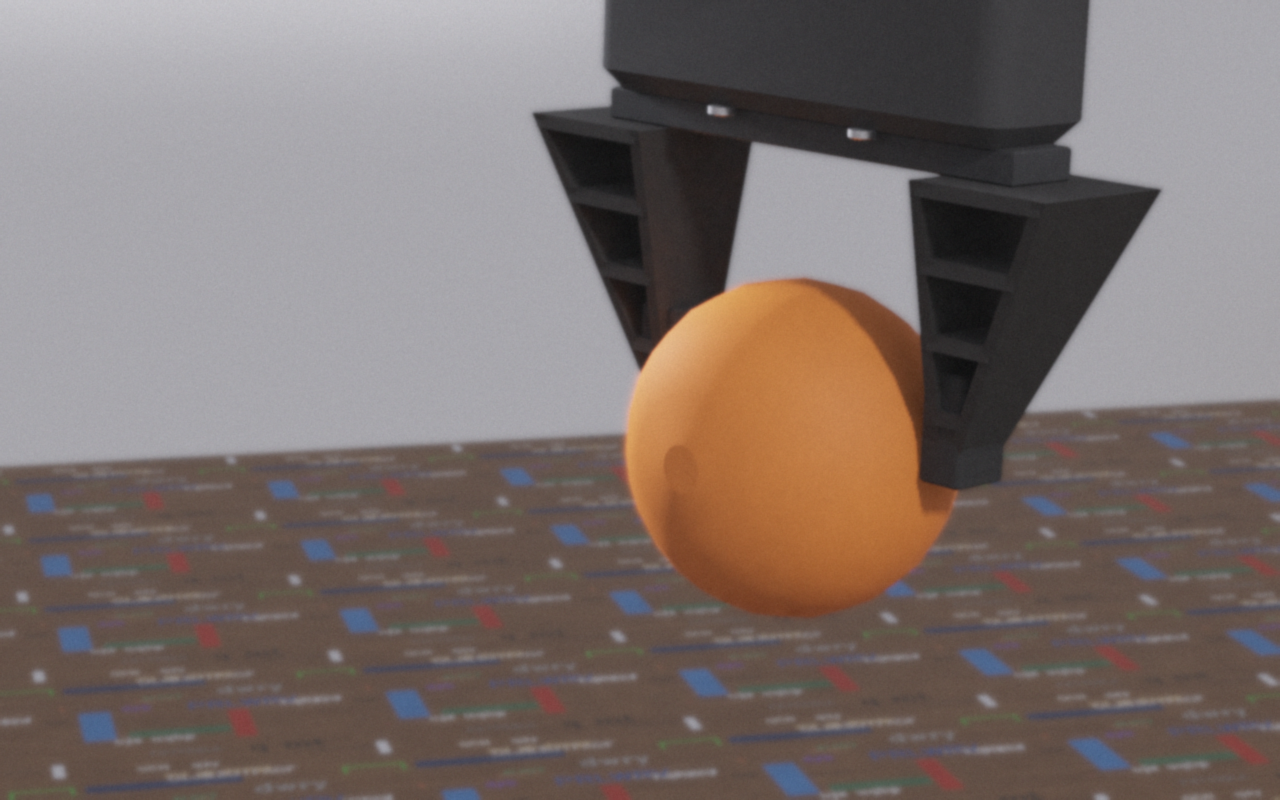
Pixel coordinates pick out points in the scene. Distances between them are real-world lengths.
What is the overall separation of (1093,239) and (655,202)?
9.2 centimetres

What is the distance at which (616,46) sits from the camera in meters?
0.562

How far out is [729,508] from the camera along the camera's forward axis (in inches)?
20.82

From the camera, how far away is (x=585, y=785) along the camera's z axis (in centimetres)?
330.0

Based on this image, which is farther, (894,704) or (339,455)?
(339,455)

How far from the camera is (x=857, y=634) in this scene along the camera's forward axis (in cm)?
385.8

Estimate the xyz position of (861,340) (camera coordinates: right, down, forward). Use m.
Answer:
(0.038, -0.010, 0.532)

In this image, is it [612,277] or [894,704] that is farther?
[894,704]

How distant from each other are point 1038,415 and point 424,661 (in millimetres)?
1675

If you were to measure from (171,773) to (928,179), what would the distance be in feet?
9.544

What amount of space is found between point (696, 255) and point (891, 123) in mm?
67

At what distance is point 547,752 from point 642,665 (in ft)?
1.128

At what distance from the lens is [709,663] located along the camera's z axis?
12.255 feet

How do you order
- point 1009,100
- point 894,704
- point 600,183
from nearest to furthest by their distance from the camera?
point 1009,100, point 600,183, point 894,704

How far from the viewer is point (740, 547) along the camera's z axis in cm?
53.1

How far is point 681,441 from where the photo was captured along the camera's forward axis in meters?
0.533

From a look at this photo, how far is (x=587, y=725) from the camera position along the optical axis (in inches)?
137.79

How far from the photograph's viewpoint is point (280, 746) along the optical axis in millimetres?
3423

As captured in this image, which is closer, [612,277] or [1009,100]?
[1009,100]

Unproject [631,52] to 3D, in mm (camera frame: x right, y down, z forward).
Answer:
(-2, -63, 560)

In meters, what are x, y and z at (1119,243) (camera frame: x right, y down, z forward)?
(0.080, -0.026, 0.513)

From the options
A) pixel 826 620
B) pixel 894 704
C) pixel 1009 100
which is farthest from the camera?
pixel 826 620
